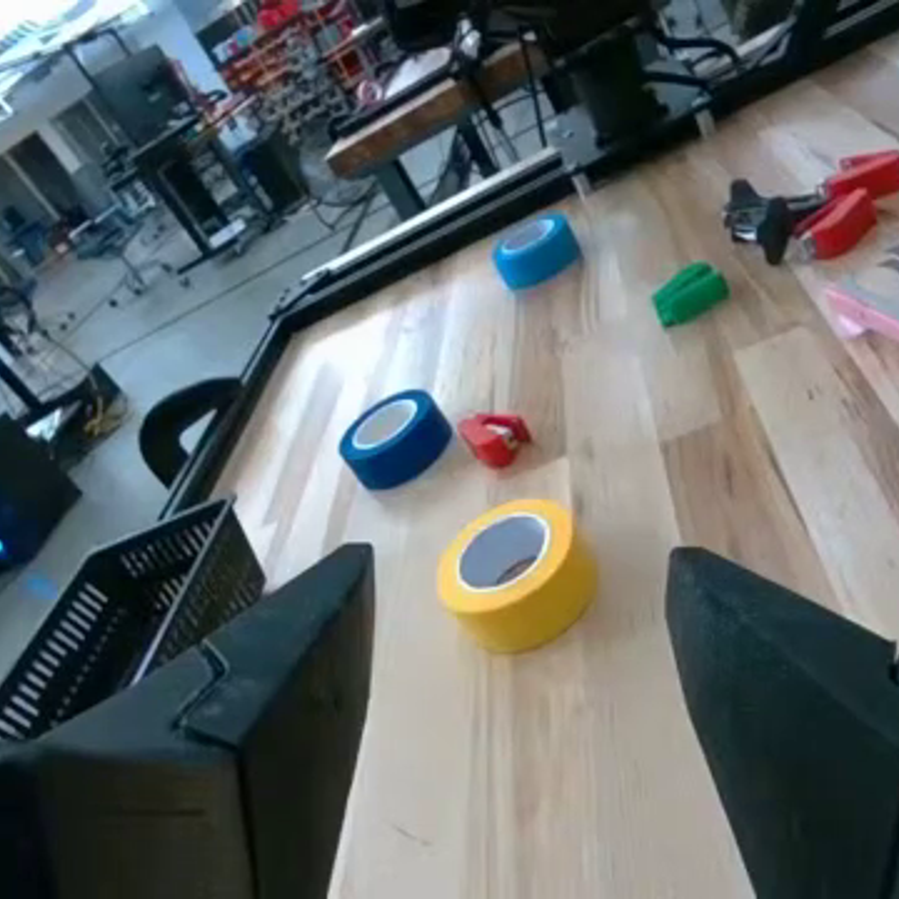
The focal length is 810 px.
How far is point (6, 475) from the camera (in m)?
3.38
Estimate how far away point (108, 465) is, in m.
3.80
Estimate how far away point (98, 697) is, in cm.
41.6
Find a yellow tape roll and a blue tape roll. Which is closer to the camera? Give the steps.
Yellow tape roll: at (515, 563), depth: about 32.0 cm
Blue tape roll: at (398, 435), depth: about 44.8 cm
Comparison: 32.0 < 44.8
Answer: yellow tape roll
